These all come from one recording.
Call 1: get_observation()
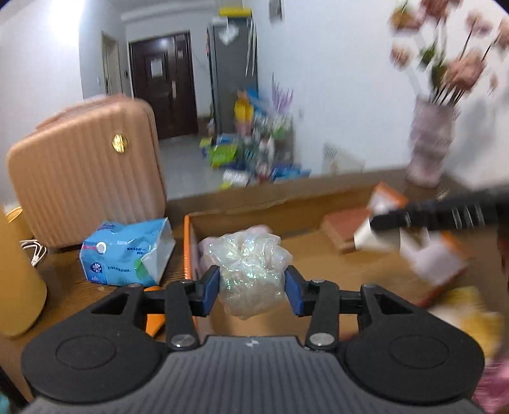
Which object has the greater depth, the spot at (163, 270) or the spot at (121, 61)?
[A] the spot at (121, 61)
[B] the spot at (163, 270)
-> [A]
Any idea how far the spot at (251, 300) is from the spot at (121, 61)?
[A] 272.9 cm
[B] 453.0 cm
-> [B]
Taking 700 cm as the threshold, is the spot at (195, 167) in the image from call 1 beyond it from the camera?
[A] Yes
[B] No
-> [B]
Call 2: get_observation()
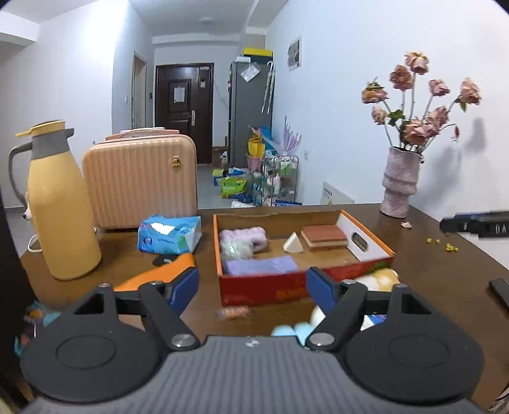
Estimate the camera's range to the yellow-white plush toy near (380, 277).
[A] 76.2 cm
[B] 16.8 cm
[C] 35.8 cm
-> [C]
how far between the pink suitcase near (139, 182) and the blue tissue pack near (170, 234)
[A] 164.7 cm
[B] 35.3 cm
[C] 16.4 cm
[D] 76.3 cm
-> [C]
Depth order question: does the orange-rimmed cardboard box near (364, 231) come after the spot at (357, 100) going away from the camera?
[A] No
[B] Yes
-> [A]
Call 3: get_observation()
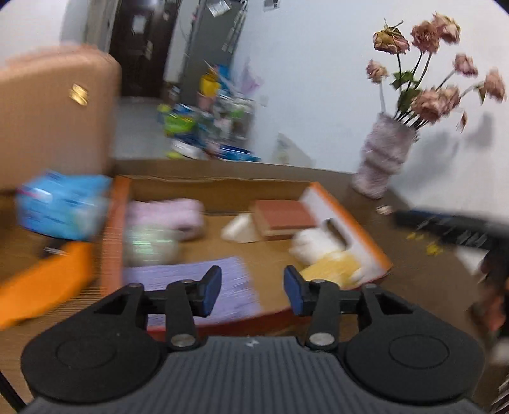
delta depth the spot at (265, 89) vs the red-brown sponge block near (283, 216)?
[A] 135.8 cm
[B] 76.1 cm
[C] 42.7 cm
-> [A]
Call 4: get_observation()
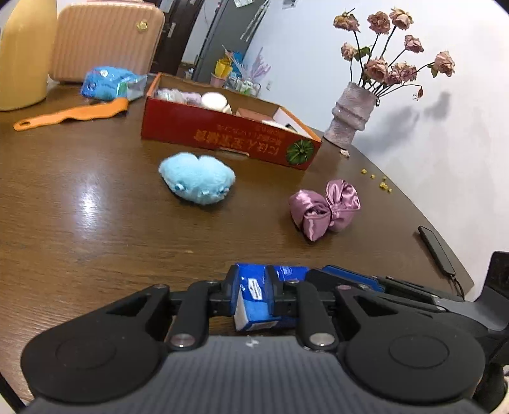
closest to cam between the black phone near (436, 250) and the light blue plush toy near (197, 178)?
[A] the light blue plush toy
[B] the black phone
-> [A]
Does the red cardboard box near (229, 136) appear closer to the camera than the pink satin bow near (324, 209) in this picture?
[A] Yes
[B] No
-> [B]
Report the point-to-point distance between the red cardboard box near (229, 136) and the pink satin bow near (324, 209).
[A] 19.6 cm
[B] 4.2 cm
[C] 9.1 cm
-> [A]
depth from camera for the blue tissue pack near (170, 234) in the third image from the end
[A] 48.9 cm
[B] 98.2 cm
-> [A]
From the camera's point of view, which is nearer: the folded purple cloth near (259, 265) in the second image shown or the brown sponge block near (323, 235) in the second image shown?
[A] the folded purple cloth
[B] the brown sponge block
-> [A]
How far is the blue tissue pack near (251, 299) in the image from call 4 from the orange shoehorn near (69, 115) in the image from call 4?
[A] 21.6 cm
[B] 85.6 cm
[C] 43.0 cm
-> [C]
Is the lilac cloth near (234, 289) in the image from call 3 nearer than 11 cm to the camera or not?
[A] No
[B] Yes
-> [A]
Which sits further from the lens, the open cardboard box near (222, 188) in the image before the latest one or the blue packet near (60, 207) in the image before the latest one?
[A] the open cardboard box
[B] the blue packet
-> [A]
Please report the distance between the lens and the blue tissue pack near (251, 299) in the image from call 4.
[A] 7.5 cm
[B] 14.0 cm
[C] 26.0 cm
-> [B]
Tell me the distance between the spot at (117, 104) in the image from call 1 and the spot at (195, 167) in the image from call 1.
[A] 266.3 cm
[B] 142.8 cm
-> [A]
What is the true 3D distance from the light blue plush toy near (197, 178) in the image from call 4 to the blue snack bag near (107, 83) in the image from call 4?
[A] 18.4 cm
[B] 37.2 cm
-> [B]
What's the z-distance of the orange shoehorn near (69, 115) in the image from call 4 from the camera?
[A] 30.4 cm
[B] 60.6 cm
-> [A]
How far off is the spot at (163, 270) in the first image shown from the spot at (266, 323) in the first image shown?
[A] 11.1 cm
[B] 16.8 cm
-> [B]
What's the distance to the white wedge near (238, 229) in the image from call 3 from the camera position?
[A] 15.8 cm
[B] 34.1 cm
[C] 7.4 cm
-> [B]
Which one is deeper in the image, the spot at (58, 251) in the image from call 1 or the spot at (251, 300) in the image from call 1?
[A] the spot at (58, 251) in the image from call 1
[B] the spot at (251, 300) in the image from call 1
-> [A]
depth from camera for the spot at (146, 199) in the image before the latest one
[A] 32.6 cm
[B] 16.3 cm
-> [A]
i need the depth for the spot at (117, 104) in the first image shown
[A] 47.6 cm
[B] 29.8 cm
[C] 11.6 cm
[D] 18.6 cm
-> [B]
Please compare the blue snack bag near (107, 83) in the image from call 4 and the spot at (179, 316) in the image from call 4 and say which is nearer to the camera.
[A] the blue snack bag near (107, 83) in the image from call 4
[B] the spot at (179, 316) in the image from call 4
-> [B]
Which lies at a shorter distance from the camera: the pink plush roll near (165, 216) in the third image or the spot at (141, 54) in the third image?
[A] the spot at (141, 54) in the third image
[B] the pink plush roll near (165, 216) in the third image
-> [B]
